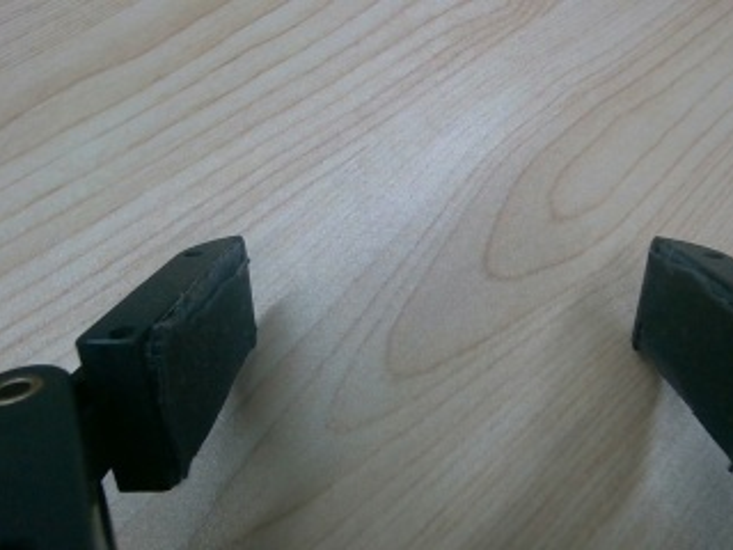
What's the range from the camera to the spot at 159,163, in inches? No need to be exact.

5

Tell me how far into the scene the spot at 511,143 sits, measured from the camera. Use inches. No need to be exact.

5

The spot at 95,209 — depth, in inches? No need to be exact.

5

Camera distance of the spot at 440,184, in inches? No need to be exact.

5

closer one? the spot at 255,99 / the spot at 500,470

spot at 500,470

